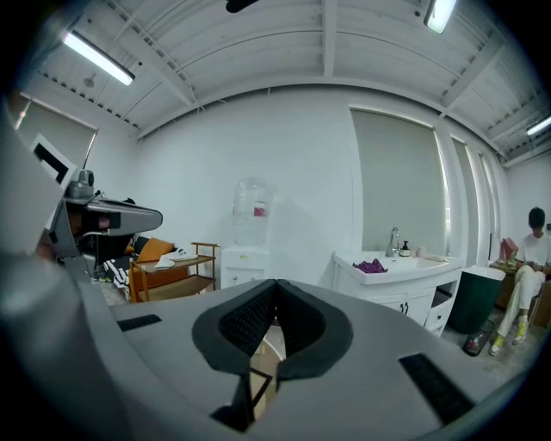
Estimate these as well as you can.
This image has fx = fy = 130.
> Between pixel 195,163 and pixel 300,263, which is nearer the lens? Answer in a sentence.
Comparing pixel 300,263 and pixel 195,163, the smaller distance from the camera belongs to pixel 300,263.
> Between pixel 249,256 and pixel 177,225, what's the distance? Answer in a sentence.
From pixel 249,256 to pixel 177,225 it is 1.23 m.
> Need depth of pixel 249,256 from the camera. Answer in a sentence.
The camera sees pixel 249,256 at a depth of 0.76 m.
